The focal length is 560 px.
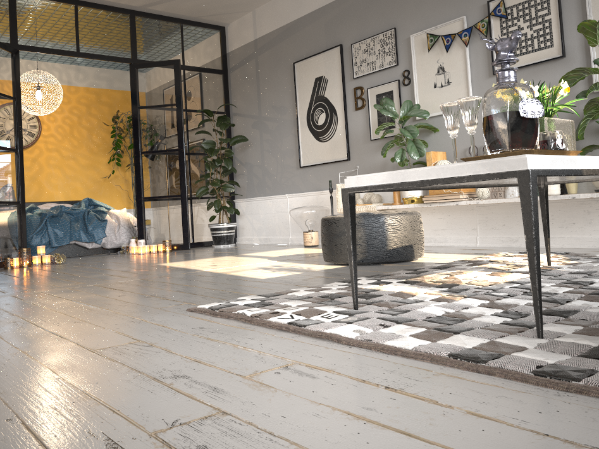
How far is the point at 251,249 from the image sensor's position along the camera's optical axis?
6.18 metres

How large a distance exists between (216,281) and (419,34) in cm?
307

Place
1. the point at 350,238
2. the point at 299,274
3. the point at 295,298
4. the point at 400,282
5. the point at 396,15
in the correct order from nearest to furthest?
the point at 350,238 → the point at 295,298 → the point at 400,282 → the point at 299,274 → the point at 396,15

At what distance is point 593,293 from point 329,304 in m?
0.98

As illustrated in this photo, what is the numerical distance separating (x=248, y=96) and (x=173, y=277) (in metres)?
3.99

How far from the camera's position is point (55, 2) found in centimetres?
616

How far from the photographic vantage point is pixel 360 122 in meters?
5.69

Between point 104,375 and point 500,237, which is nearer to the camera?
point 104,375

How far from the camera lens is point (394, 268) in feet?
11.5

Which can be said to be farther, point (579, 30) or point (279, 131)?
point (279, 131)

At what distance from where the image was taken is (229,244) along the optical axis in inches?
275

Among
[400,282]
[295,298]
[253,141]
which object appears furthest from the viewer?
[253,141]

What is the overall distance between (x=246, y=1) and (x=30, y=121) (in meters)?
4.03

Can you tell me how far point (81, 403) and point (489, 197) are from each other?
3.88 metres

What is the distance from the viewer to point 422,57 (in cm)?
501

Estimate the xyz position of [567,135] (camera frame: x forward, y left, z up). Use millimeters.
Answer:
(2151, -1032, 343)

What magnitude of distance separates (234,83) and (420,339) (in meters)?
6.39

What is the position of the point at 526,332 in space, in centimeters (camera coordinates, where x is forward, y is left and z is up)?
(160, -63, -30)

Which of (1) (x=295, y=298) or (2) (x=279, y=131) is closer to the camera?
(1) (x=295, y=298)

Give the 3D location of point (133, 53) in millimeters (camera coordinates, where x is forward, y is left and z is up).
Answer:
(6721, 2045, 2100)

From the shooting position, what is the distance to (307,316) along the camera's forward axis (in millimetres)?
1980

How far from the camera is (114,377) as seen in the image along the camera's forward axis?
1454 mm

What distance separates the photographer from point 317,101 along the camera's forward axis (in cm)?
616
